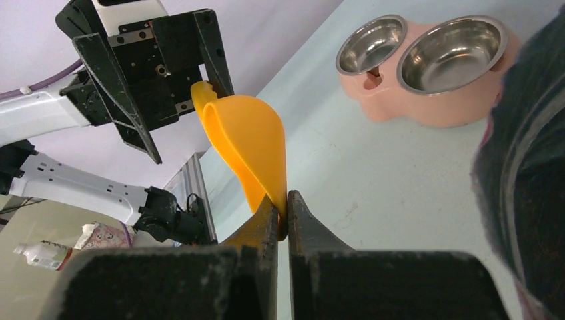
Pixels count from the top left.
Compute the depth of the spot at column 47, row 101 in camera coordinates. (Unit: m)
0.359 m.
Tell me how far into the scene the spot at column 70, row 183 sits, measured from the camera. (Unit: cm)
48.1 cm.
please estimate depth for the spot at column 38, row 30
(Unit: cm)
60.6 cm.
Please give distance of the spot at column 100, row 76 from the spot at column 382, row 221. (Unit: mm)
353 mm.
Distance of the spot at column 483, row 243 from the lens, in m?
0.296 m.
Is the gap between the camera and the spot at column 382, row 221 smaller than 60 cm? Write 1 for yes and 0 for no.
1
